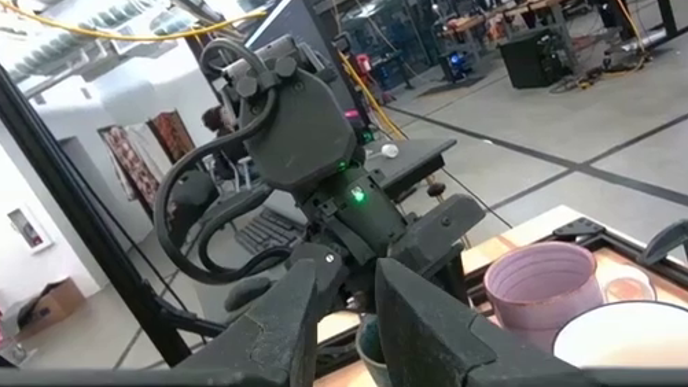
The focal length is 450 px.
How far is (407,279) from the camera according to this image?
9.5 centimetres

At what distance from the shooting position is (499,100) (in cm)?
496.4

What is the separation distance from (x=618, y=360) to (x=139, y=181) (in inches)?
198.68

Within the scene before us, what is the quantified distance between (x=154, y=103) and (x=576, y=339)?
18.394ft

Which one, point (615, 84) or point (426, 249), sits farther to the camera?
point (615, 84)

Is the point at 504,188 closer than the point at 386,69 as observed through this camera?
Yes

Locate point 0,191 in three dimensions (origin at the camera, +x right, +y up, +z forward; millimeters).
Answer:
(-3772, 24, 4543)

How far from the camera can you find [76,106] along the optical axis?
15.964 ft

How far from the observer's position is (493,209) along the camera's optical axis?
9.432 feet

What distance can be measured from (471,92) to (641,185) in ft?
10.901

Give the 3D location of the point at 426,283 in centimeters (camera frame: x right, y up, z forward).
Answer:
(1.7, -1.8, 9.2)

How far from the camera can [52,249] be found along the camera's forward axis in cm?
478.7

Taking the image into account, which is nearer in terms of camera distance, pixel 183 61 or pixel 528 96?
pixel 528 96

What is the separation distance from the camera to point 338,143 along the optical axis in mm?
263

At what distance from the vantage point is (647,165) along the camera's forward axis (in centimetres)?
256.8

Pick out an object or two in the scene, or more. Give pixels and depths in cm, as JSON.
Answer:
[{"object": "lavender mug", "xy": [543, 286], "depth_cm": 40.3}]

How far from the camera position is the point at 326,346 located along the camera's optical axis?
0.808 metres

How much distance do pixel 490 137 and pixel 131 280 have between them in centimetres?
379.0
